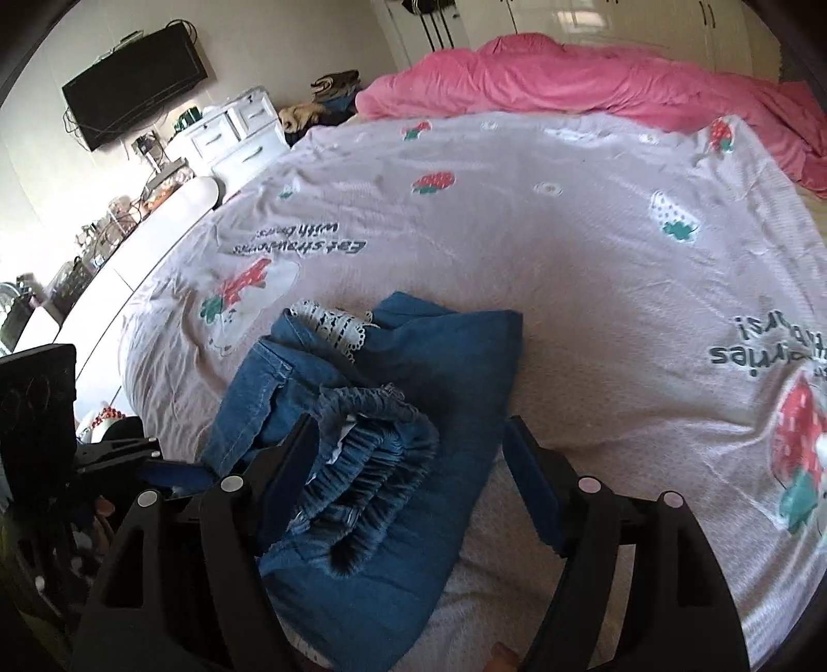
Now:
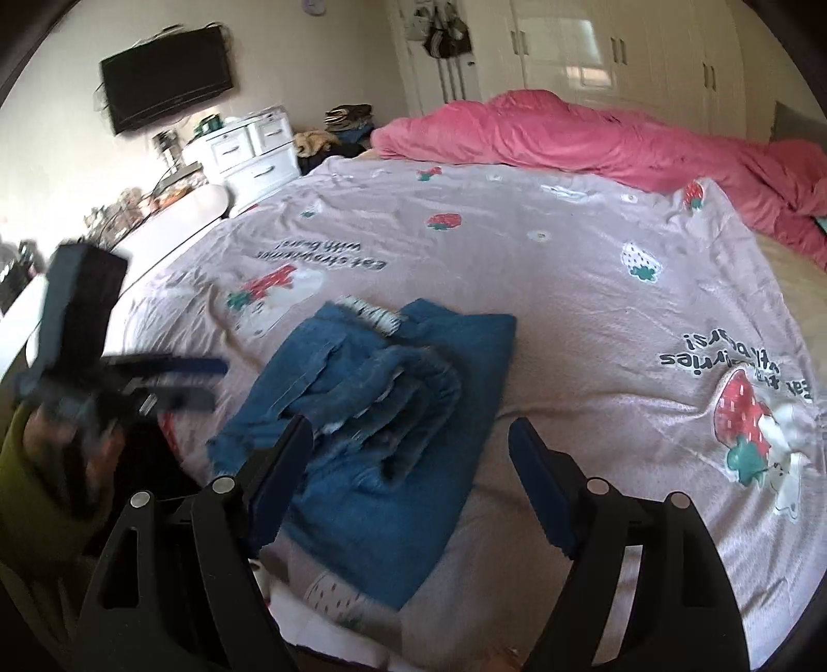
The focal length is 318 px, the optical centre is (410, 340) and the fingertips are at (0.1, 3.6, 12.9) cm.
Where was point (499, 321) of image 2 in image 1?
[498, 319]
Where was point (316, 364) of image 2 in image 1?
[263, 406]
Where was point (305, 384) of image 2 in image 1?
[253, 433]
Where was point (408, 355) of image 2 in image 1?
[360, 401]
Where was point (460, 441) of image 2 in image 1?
[444, 504]
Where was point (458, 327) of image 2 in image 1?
[444, 333]
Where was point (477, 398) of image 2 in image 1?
[470, 441]
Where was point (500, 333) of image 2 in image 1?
[500, 337]
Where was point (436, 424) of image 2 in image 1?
[406, 491]
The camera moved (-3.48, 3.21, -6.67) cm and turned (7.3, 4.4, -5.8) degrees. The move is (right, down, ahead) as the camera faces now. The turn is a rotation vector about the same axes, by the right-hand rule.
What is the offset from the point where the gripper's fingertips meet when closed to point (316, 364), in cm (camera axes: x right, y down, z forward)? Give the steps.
Same point in image 1: (263, 406)
Lens distortion: too large to triangulate
Depth by eye ≈ 22.4 cm
Right of the camera ≈ -6.9 cm
Down from the camera ≈ 1.8 cm
From the fingertips = (right, down, depth) - fingertips = (-6.9, 1.8, 22.4) - (0.1, 3.6, 12.9) = (-7.0, -1.8, 9.5) cm
Would the fingertips close on that exact spot? no
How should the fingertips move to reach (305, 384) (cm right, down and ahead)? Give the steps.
Same point in image 1: (253, 433)
Lens distortion: too large to triangulate
Depth by eye ≈ 21.1 cm
Right of the camera ≈ -7.3 cm
Down from the camera ≈ 3.1 cm
From the fingertips = (right, down, depth) - fingertips = (-7.3, 3.1, 21.1) - (0.1, 3.6, 12.9) = (-7.4, -0.5, 8.2) cm
Would the fingertips close on that exact spot? no
